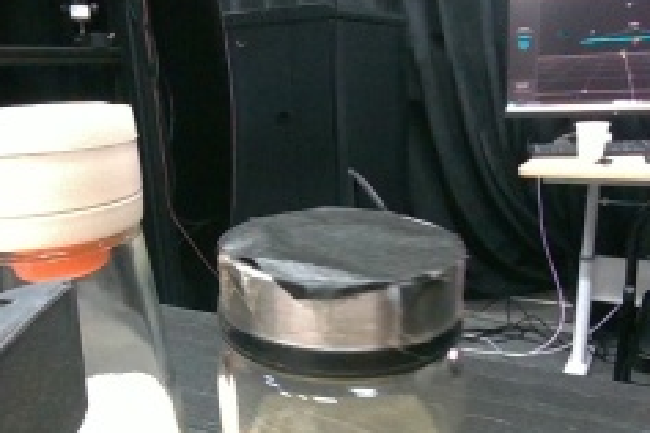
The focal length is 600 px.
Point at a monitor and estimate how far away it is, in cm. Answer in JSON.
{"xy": [621, 47], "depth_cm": 163.9}
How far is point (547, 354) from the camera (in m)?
2.056
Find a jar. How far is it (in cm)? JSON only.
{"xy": [338, 275], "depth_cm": 11.2}
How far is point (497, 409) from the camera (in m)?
0.257
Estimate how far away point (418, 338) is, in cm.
11.7
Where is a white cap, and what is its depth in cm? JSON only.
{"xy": [37, 163], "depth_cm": 15.4}
